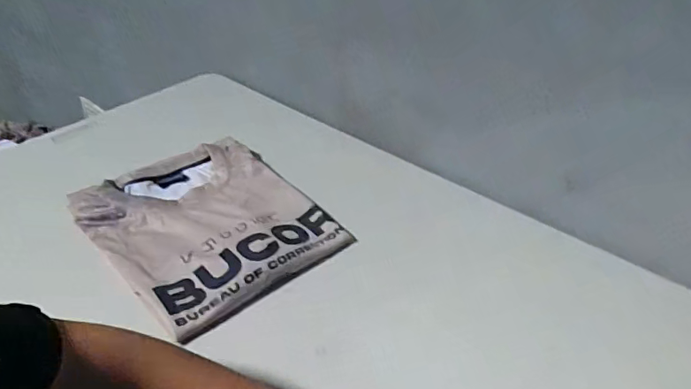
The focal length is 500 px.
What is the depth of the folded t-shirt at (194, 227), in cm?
64.4
